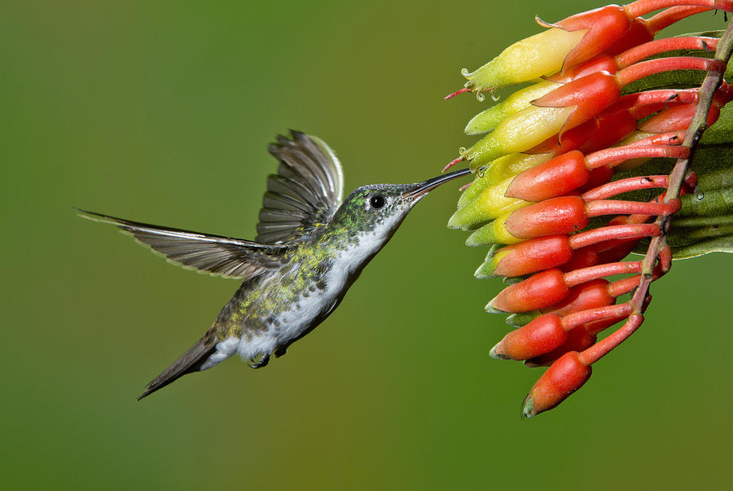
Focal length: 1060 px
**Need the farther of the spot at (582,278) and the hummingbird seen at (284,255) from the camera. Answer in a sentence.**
The hummingbird seen at (284,255) is further.

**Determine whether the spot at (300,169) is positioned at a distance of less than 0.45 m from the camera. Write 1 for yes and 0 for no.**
1

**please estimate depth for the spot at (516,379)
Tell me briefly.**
About 0.343 m from the camera.

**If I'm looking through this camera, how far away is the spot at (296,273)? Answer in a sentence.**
I'd estimate 0.245 m.

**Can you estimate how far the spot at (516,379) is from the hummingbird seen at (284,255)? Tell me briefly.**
roughly 0.121 m

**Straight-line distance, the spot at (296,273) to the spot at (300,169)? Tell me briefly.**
0.030 m

